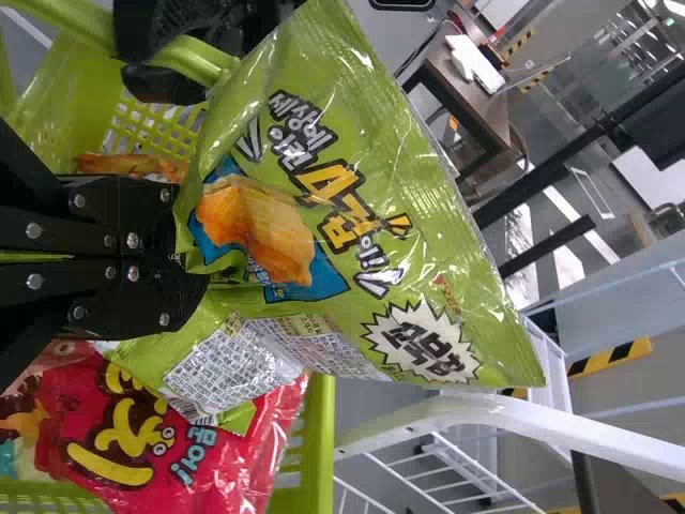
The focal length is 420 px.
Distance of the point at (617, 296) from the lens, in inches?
Close to 72.9 inches.
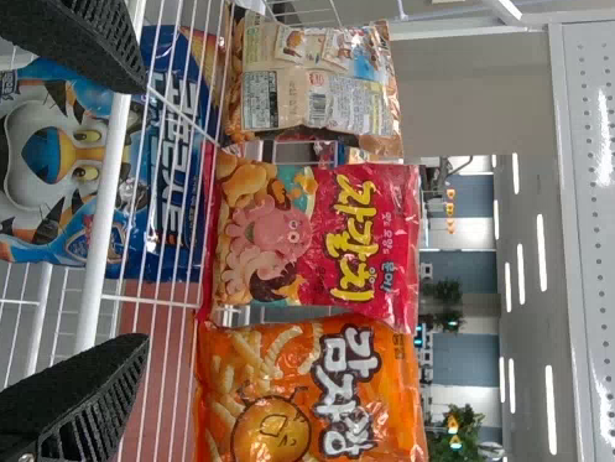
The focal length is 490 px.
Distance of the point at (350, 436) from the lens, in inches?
Close to 17.9 inches.
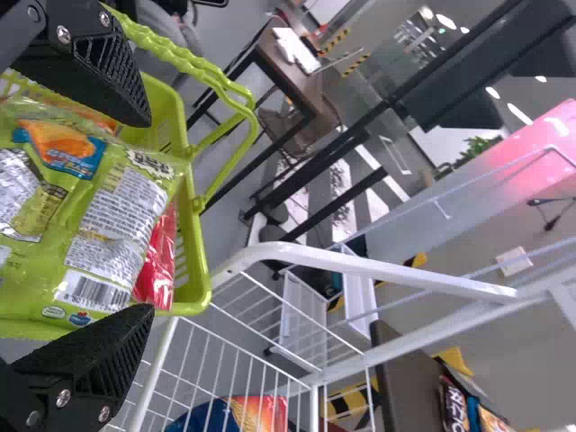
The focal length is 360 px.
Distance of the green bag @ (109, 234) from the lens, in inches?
Close to 10.0 inches.
